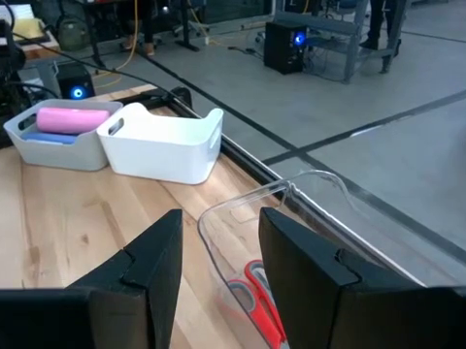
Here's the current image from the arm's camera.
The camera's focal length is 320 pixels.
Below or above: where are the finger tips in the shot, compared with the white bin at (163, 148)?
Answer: Below.
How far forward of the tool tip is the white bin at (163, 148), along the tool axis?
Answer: About 38.1 cm.
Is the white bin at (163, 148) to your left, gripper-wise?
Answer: Yes.
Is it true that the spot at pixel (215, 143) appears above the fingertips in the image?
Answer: Yes.
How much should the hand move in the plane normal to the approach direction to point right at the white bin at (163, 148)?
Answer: 6.4 cm left, 8.2 cm down.
